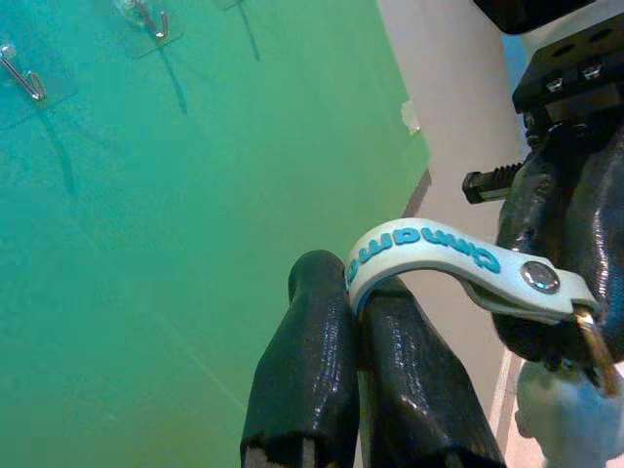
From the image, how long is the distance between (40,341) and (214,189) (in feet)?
0.464

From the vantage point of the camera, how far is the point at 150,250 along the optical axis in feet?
0.829

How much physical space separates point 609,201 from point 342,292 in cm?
8.1

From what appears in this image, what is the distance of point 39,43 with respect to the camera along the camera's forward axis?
20.8 centimetres

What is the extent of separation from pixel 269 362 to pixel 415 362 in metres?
0.025

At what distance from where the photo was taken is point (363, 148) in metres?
0.452

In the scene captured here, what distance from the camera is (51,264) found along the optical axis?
0.211m

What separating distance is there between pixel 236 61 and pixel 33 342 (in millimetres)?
235

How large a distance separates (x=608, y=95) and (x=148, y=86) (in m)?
0.246

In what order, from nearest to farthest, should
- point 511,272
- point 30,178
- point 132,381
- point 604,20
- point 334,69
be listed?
point 511,272 → point 604,20 → point 30,178 → point 132,381 → point 334,69

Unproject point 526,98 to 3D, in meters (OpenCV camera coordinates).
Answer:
(0.073, -0.049, 0.136)

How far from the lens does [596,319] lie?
80mm

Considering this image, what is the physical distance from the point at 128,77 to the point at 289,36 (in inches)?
6.70

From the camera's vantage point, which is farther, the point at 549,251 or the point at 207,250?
the point at 207,250

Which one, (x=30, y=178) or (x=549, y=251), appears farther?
(x=30, y=178)

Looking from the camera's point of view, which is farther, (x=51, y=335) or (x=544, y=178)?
(x=51, y=335)

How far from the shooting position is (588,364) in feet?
0.258

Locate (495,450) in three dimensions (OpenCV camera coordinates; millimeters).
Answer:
(26, 31, 57)

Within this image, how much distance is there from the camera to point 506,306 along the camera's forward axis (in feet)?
0.255

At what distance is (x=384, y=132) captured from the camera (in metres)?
0.494

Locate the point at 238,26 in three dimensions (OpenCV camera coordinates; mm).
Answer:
(-63, -169, 312)

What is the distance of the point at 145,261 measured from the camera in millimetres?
250

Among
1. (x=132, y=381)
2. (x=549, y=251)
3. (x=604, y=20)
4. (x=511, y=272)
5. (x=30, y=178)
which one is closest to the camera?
(x=511, y=272)
